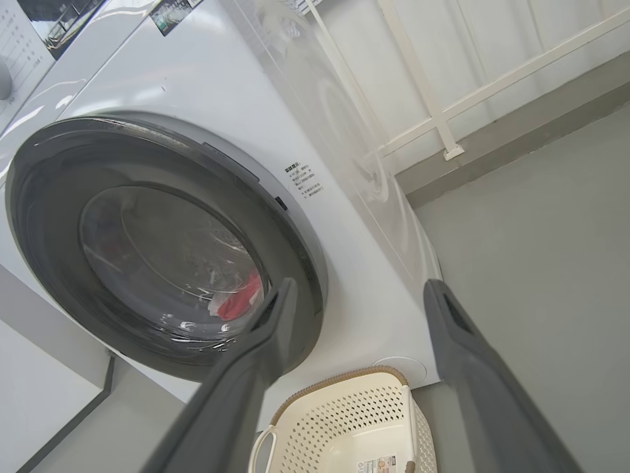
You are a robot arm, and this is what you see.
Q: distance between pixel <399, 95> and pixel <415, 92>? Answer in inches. Looks like 2.6 inches.
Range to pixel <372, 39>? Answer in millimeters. Estimated at 1255 millimeters.
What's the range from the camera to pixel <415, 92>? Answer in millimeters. Pixel <415, 92> sits about 1262 millimeters away.
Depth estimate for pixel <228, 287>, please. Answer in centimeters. Looks like 64.0 centimeters.
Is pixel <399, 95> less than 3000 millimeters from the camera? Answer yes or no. yes
